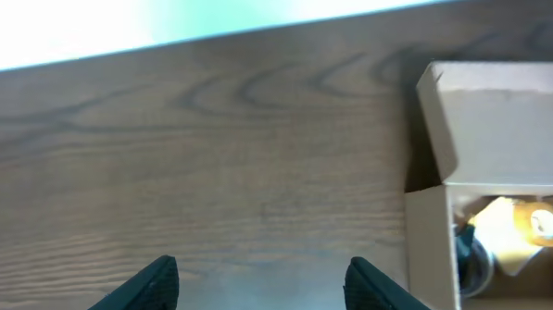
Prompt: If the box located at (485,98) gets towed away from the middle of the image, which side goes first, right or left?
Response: right

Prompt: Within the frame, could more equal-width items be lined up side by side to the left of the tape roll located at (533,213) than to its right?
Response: yes

